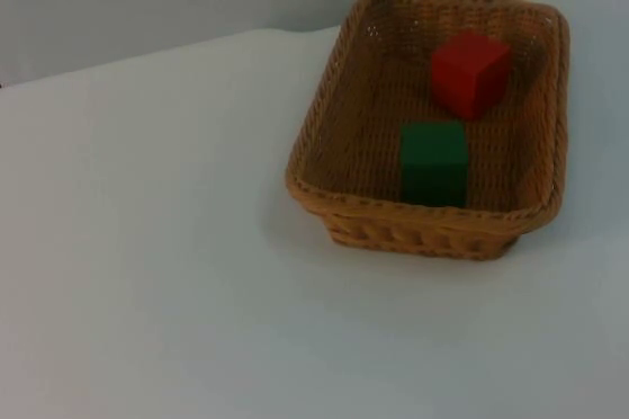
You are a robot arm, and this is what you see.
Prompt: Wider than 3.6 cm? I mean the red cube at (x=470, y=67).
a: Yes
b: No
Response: a: Yes

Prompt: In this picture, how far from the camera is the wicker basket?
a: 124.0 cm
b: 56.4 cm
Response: b: 56.4 cm

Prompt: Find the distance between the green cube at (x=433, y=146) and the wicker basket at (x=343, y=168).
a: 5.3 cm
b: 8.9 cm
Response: b: 8.9 cm

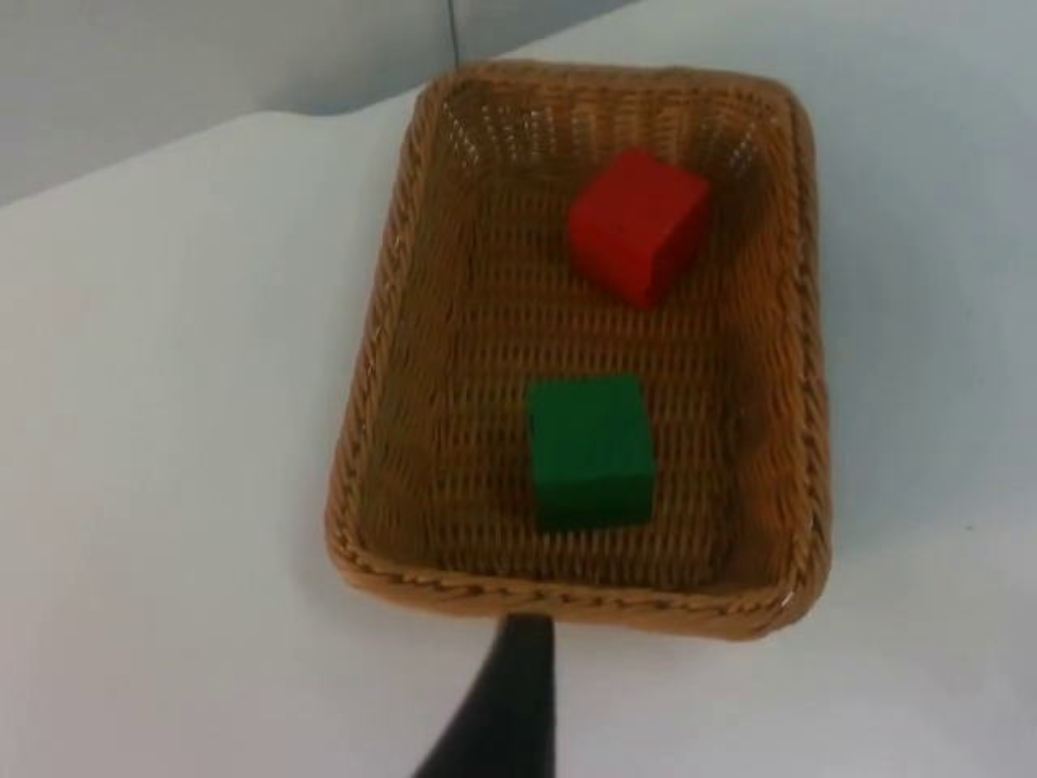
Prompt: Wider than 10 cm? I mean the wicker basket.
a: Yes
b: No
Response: a: Yes

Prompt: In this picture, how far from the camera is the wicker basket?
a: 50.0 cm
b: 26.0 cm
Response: a: 50.0 cm

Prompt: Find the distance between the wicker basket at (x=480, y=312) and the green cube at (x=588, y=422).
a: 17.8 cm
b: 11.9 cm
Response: b: 11.9 cm

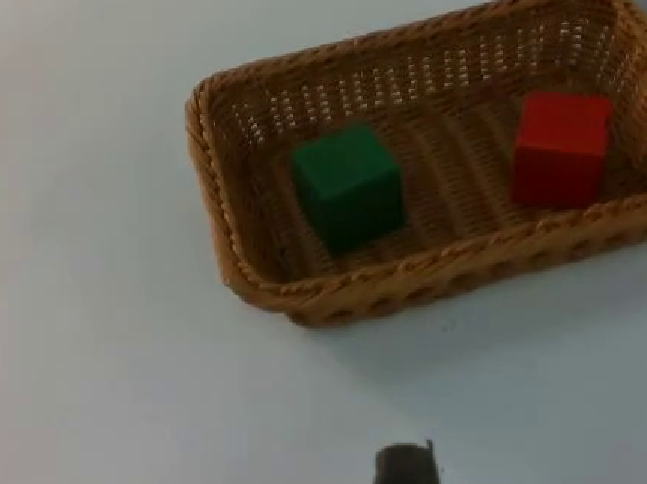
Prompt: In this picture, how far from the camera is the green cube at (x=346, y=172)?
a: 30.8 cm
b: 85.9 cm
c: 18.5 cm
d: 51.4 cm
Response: d: 51.4 cm

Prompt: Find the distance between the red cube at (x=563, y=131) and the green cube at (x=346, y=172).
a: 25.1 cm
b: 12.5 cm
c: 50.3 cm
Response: b: 12.5 cm

